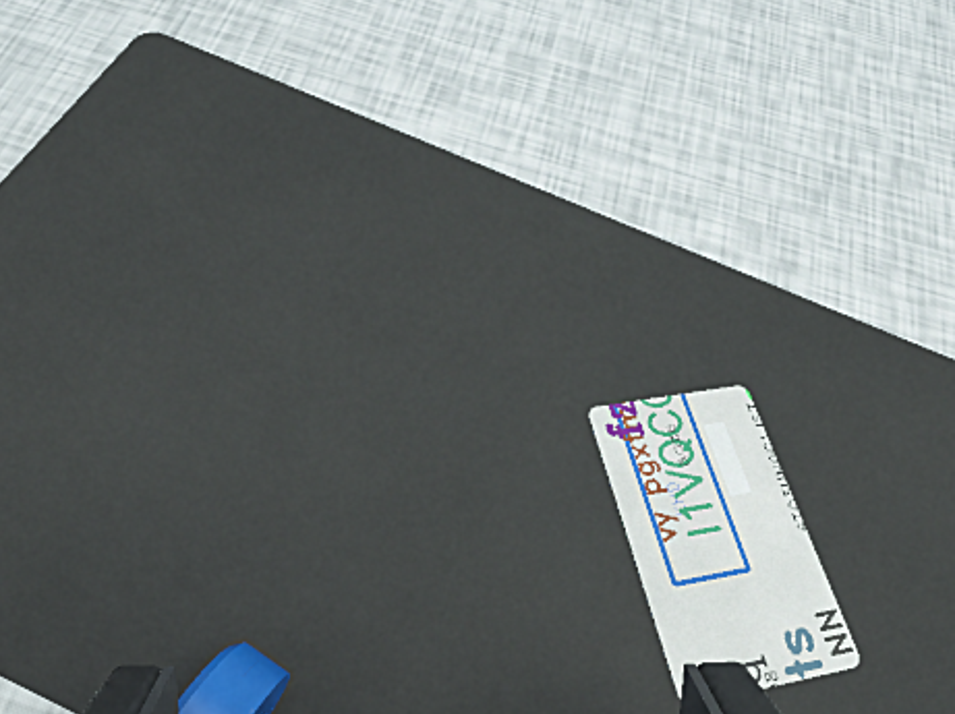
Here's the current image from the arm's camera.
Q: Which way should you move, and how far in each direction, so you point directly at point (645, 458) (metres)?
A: right by 0.065 meters, up by 0.007 meters
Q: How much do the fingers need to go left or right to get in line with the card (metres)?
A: right by 0.084 meters
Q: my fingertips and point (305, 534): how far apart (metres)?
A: roughly 0.087 meters
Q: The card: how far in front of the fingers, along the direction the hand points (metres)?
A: roughly 0.091 meters
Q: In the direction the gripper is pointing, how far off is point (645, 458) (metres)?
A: roughly 0.105 meters
